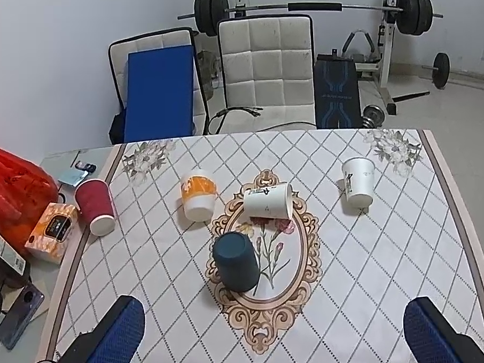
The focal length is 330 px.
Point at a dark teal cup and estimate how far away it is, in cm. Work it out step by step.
Location: (236, 262)
Opposite edges: (217, 267), (257, 256)
Apparent span = √((257 - 217)² + (267 - 256)²) = 41 px
Physical span ≈ 6.8 cm
Distance from the camera = focal length · physical span / apparent span = 330 · 6.8 / 41 = 54.7 cm
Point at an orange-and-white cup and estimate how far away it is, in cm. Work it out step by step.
Location: (198, 195)
Opposite edges: (199, 174), (199, 223)
Apparent span = 223 - 174 = 49 px
Physical span ≈ 10.0 cm
Distance from the camera = focal length · physical span / apparent span = 330 · 10.0 / 49 = 67.3 cm
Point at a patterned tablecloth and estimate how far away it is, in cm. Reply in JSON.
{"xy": [356, 325], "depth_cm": 52.0}
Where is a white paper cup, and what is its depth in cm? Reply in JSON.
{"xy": [358, 183], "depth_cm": 64.9}
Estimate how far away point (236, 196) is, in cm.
72.3
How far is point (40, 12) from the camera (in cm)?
74.7
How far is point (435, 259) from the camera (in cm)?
58.5
